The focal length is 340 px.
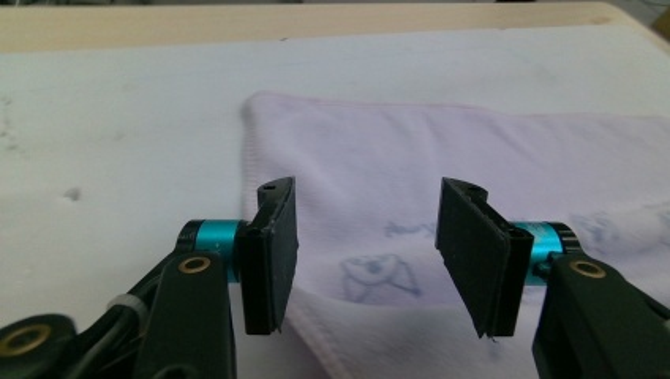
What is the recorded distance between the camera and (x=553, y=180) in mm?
203

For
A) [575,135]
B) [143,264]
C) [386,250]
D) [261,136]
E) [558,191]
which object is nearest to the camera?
[143,264]

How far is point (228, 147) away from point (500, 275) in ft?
0.434

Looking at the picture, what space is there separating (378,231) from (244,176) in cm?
6.7

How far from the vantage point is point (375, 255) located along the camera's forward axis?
15.0cm

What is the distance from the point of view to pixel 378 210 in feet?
0.536

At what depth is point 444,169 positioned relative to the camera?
0.619 feet

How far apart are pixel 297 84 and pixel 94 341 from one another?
0.559 ft

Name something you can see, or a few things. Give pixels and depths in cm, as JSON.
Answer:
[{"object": "lilac printed cotton towel", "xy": [489, 158], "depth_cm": 20.2}]

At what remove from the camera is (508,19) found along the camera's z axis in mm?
333

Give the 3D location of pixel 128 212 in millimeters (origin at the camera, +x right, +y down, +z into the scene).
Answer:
(-83, 9, 136)

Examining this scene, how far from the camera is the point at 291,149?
0.173m

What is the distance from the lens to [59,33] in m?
0.189

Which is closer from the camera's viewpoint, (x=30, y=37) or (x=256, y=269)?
(x=256, y=269)

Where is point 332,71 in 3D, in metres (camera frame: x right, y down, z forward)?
(-0.002, -0.074, 0.215)

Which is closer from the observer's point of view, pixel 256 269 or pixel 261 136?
pixel 256 269

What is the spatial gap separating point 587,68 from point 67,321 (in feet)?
1.243

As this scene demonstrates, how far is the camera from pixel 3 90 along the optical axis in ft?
0.511
